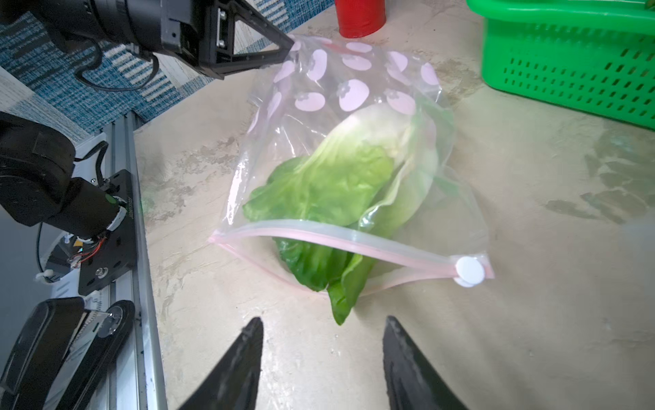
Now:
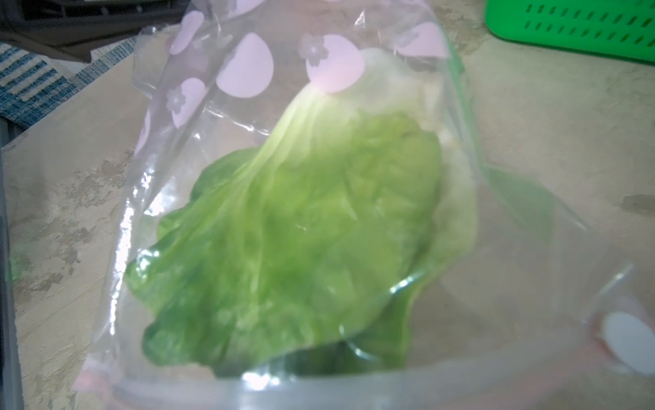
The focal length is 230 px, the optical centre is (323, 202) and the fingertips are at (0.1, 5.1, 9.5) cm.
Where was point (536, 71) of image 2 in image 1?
[511, 113]
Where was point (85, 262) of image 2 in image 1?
[189, 207]
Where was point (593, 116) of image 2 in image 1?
[543, 147]
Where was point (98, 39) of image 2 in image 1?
[238, 71]
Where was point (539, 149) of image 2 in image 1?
[500, 166]
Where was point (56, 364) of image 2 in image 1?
[171, 261]
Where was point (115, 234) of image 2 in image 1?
[209, 191]
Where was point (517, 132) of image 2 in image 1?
[487, 153]
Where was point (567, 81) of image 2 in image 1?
[532, 122]
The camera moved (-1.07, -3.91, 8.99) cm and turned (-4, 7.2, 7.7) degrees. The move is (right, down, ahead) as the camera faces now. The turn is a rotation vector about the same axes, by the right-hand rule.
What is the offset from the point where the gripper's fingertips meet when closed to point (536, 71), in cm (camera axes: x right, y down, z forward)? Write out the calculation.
In image 1: (511, 113)
Lens distortion: small
Corrected for the turn = (511, 113) rotated by (4, -7.2, -7.7) degrees = (459, 81)
Shift in x = 459 - 536 = -77 px
Pixels from centre = 459 - 323 = 136 px
Depth = (focal length * move right - pixels from centre * move ahead) / shift = (230 * (-1.07) - 136 * 8.99) / (-77) = (-246.1 - 1222.64) / (-77) = -1468.74 / (-77) = 19.1 cm
Right of the camera ≈ 17.7 cm
Down from the camera ≈ -10.2 cm
Offset = (right, down, depth) - fingertips = (17.7, -10.2, 19.1) - (0.1, 5.1, 9.5) = (17.6, -15.3, 9.6) cm
Is that point where the fingertips would close? no
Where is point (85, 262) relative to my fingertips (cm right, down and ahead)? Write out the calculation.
In image 1: (189, 207)
Lens distortion: small
Corrected for the turn = (189, 207) rotated by (4, -7.2, -7.7) degrees = (148, 212)
Shift in x = 148 - 85 = 63 px
Pixels from centre = 148 - 323 = -175 px
Depth = (focal length * move right - pixels from centre * move ahead) / shift = (230 * (-1.07) - (-175) * 8.99) / 63 = (-246.1 - (-1573.25)) / 63 = 1327.15 / 63 = 21.1 cm
Right of the camera ≈ -21.9 cm
Down from the camera ≈ 5.1 cm
Offset = (right, down, depth) - fingertips = (-21.9, 5.1, 21.1) - (0.1, 5.1, 9.5) = (-22.0, 0.0, 11.6) cm
Is that point where the fingertips would close? no
